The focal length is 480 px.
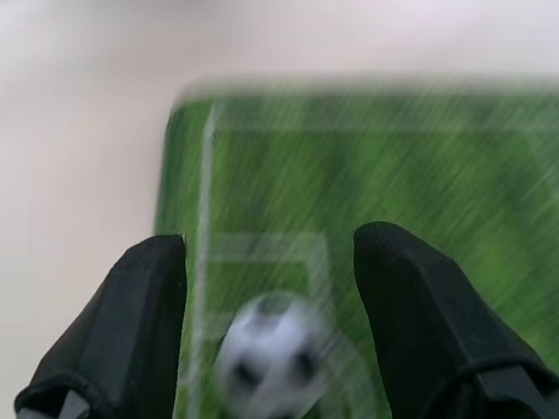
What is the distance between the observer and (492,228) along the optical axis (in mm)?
143

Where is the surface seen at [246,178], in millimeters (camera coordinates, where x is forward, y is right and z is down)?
(148, -10, -10)

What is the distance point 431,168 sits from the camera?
0.504ft

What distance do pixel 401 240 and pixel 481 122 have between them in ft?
0.332

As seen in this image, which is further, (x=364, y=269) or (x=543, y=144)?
(x=543, y=144)

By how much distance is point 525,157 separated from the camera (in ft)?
0.517

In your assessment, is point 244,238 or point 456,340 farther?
point 244,238

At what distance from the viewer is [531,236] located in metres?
0.141

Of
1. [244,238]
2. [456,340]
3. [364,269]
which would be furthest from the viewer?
[244,238]

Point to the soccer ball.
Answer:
(269, 374)

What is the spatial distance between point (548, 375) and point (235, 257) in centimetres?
8.5

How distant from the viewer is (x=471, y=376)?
0.199 feet

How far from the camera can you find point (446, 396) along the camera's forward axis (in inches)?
2.49

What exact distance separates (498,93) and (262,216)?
10.0 centimetres

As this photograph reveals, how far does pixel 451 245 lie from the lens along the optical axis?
0.455 feet

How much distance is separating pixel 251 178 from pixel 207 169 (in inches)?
0.54

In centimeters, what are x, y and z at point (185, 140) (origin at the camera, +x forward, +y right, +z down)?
(15.3, -3.0, -2.2)

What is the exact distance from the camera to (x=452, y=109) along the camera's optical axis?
0.555ft
